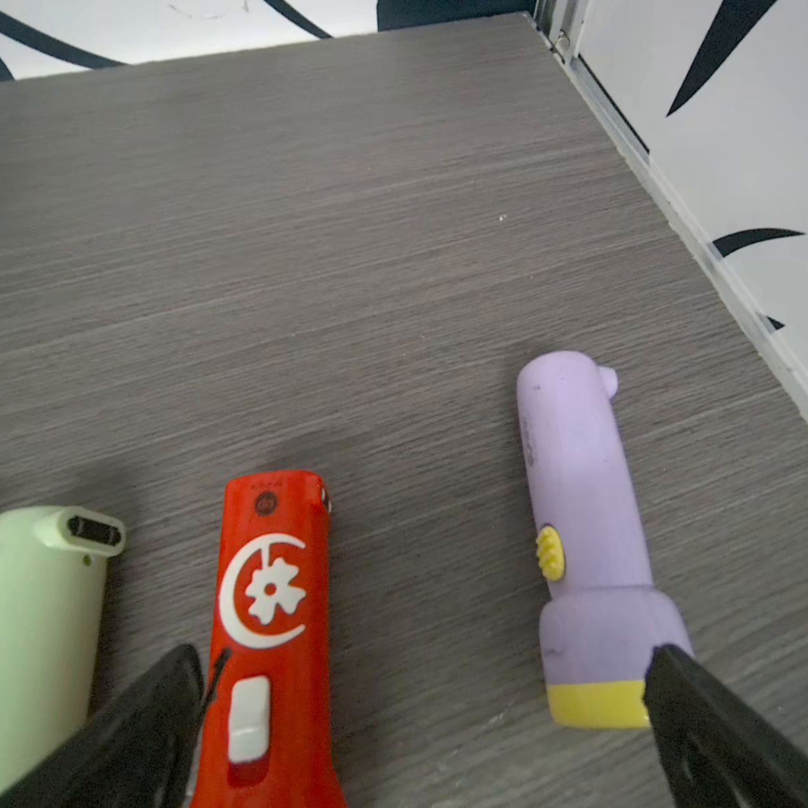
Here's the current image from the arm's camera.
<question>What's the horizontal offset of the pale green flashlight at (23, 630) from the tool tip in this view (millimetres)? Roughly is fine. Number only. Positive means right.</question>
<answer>-125</answer>
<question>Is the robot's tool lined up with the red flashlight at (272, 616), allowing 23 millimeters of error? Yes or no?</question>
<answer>No.</answer>
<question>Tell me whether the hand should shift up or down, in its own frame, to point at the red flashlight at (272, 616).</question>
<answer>down</answer>
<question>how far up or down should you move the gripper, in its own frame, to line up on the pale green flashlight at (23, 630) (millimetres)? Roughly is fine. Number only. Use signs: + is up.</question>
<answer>-29</answer>
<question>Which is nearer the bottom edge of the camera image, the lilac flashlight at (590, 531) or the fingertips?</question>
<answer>The fingertips.</answer>
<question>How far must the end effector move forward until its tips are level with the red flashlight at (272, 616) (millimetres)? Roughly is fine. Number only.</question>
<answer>32</answer>
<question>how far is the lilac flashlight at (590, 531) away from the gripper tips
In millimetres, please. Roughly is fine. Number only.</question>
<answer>78</answer>
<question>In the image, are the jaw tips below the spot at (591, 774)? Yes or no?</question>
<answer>No.</answer>
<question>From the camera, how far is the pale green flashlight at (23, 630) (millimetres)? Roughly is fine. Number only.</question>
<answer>136</answer>
